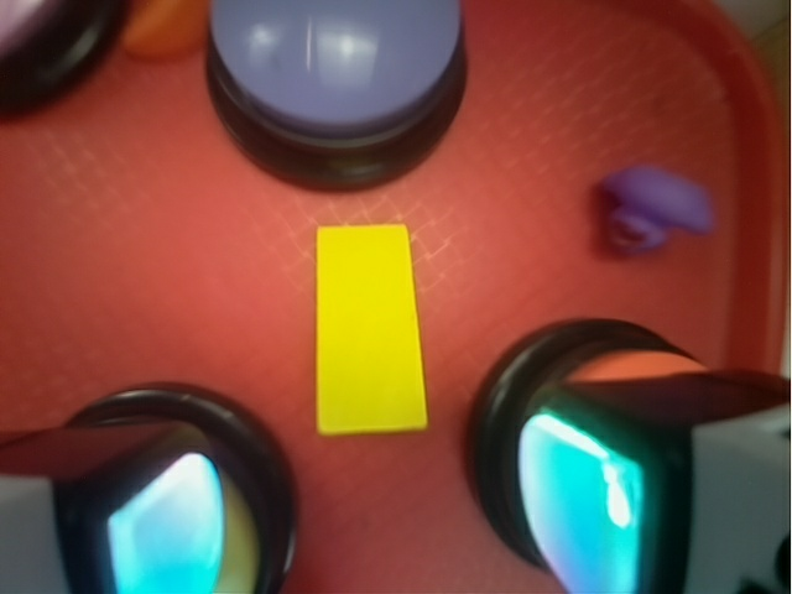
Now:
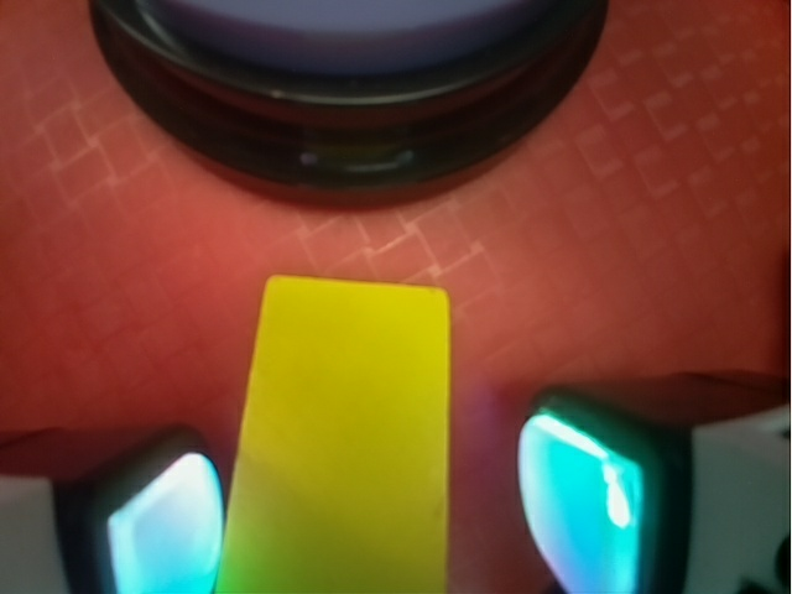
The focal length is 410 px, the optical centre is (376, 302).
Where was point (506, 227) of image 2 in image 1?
[432, 191]
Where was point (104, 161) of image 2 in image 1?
[224, 179]
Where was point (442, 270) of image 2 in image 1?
[402, 216]
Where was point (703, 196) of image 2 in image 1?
[535, 163]
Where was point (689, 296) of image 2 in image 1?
[533, 216]
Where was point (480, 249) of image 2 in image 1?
[420, 204]
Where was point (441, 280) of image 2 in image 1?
[402, 221]
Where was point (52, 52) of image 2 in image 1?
[182, 122]
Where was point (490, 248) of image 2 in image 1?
[425, 203]
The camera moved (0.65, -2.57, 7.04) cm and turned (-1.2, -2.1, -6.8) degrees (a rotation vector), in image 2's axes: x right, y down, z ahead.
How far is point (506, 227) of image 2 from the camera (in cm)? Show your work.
In image 1: (432, 191)
Lens distortion: small
Without the rotation = (432, 191) rotated by (1.2, 2.1, 6.8) degrees = (461, 189)
Shift in x = 461 - 506 = -45 px
Pixels from centre = 461 - 376 = 85 px
Depth = (focal length * move right - pixels from centre * move ahead) / shift = (410 * 0.65 - 85 * 7.04) / (-45) = (266.5 - 598.4) / (-45) = -331.9 / (-45) = 7.4 cm
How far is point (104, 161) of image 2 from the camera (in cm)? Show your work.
In image 1: (224, 179)
Lens distortion: too large to triangulate
Depth by eye ~ 6.9 cm
